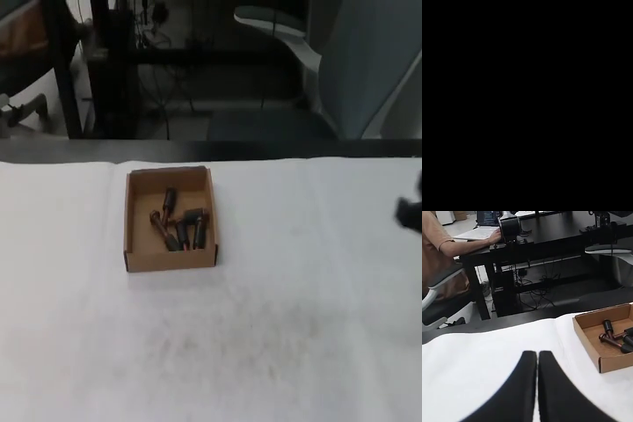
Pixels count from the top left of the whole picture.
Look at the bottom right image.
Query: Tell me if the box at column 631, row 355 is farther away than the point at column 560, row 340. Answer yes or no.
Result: no
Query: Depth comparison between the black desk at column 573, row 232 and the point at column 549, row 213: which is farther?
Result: the point at column 549, row 213
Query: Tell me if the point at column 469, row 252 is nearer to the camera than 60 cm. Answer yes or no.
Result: no
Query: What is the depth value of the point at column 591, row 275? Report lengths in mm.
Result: about 2376 mm
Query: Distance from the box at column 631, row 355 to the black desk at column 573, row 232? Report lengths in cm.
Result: about 113.4 cm
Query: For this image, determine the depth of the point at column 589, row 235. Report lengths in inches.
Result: about 52.5 in
